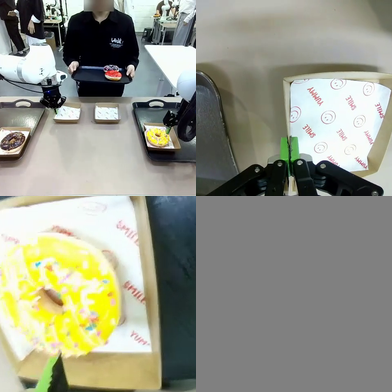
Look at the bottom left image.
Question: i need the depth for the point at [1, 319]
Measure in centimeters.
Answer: 21.3 cm.

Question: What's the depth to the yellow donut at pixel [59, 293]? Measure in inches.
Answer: 7.0 in.

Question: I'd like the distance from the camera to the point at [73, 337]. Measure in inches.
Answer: 7.4 in.

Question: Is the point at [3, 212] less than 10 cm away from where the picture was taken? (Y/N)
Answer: N.

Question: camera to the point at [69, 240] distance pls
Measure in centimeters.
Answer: 16.7 cm.

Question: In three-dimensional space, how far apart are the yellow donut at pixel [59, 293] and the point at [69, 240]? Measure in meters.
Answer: 0.035 m.

